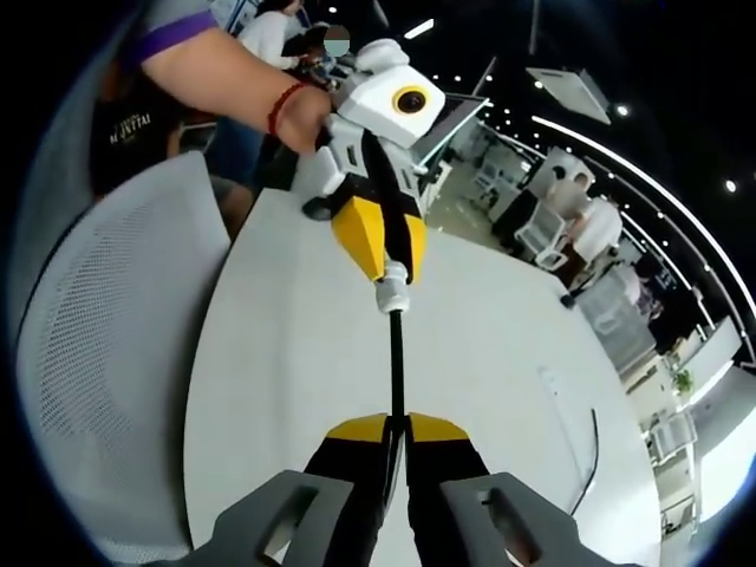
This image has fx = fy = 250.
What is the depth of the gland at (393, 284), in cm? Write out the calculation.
Physical size ≈ 1.8 cm
Edge pixels: (374, 286), (405, 283)
Apparent size = √((405 − 374)² + (286 − 283)²) = 31 px
Distance from the camera = focal length × physical size ÷ apparent size = 250 × 1.8 ÷ 31 = 14.5 cm
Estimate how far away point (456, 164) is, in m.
4.57
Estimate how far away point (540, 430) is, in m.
0.32
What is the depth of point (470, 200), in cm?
428.9
